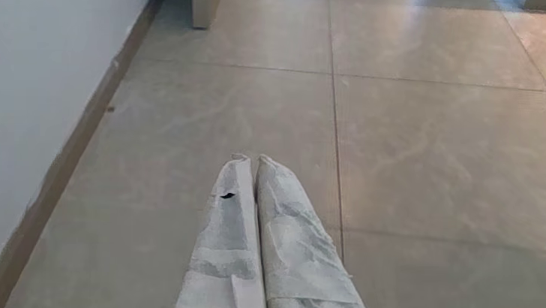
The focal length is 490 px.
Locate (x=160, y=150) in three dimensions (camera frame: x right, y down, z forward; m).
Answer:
(-0.271, -0.007, 1.146)

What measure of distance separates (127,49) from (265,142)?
0.528 meters

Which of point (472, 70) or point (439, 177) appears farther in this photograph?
point (472, 70)

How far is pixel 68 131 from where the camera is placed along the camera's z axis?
3.451 feet

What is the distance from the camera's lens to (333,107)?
4.432 feet

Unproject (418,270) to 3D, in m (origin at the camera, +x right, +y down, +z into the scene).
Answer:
(0.271, 0.221, 0.951)

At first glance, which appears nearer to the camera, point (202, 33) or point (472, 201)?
point (472, 201)

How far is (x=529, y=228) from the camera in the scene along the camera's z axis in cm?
106.5

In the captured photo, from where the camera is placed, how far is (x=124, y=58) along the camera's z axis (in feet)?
4.574

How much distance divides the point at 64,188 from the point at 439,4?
4.970ft

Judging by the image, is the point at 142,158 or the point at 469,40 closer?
the point at 142,158

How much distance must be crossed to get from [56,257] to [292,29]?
1.119 meters

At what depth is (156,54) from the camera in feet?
4.926

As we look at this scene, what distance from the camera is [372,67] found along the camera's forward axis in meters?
1.531

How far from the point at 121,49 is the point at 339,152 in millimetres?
677

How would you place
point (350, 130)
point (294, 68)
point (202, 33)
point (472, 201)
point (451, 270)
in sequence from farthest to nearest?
point (202, 33)
point (294, 68)
point (350, 130)
point (472, 201)
point (451, 270)

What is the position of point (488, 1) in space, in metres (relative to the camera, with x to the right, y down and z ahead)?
(0.779, -0.555, 1.977)

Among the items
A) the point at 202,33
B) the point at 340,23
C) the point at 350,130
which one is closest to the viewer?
the point at 350,130

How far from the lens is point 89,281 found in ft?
2.760

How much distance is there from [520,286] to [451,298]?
142 millimetres

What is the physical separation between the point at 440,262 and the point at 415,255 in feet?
0.156

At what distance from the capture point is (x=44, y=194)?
93.0cm

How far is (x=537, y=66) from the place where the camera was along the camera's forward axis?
1.606m
